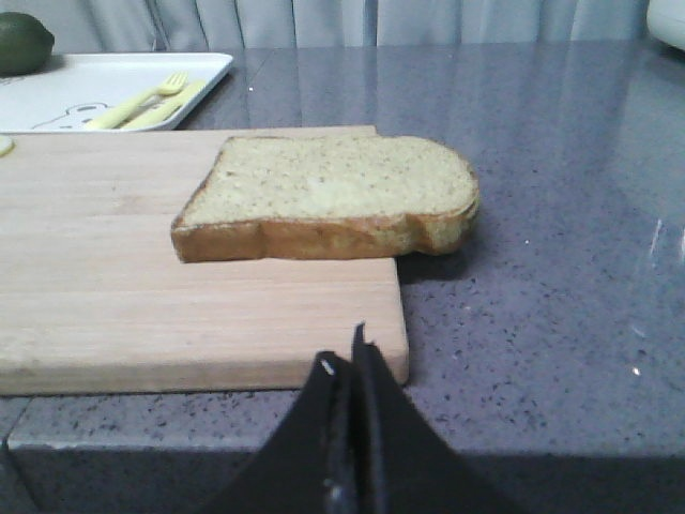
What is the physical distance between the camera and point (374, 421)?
0.083m

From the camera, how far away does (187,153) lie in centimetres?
35.8

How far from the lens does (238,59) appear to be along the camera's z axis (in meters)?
0.677

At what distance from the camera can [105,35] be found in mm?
738

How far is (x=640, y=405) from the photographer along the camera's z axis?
0.188 metres

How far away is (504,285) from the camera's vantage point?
0.817 ft

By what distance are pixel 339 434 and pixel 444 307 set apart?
0.528ft

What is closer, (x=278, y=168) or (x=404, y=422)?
(x=404, y=422)

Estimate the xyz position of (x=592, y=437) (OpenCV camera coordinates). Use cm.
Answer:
(8.4, 6.4, 17.7)

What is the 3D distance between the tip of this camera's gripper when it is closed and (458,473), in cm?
4.9

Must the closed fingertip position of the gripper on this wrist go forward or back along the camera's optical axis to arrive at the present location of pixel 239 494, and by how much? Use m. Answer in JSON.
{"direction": "back", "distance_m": 0.051}

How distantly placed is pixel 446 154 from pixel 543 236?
6.9 centimetres

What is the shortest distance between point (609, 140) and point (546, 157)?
6.5cm

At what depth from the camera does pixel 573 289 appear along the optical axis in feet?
0.805

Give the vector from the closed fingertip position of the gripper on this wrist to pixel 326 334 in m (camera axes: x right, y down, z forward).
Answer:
(-0.008, 0.002, 0.083)

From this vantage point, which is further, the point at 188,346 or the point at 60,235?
the point at 60,235

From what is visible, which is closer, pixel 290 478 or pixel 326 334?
pixel 290 478

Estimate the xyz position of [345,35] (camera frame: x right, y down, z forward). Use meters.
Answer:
(0.008, -0.286, 0.725)

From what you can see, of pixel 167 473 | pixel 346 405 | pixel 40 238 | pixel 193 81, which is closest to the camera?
pixel 346 405

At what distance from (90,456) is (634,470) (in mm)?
182

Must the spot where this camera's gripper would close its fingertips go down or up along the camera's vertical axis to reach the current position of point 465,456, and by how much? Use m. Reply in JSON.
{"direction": "down", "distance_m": 0.038}

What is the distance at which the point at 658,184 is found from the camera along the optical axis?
33.6 centimetres

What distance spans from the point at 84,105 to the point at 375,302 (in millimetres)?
417

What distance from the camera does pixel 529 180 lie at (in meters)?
0.347

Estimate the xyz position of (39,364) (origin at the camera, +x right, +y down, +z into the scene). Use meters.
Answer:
(-0.109, 0.043, 0.193)

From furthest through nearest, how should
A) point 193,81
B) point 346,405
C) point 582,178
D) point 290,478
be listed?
point 193,81
point 582,178
point 346,405
point 290,478

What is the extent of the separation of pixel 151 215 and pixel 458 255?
0.538ft
